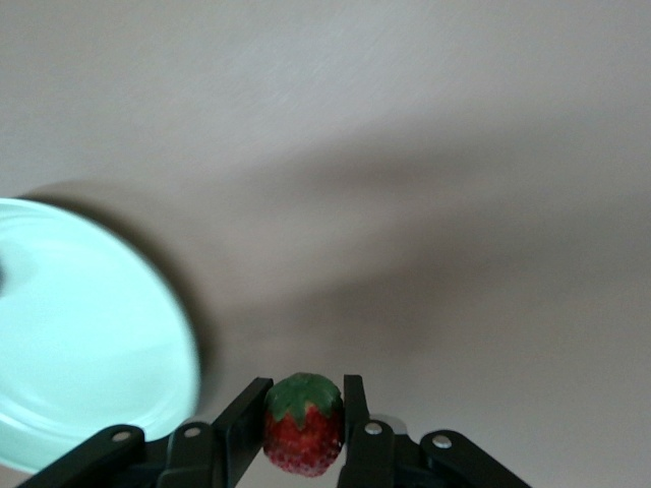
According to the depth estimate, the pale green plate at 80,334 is 261mm from the camera.
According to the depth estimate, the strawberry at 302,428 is 136mm from the camera.
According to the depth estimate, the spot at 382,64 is 203mm from the camera.
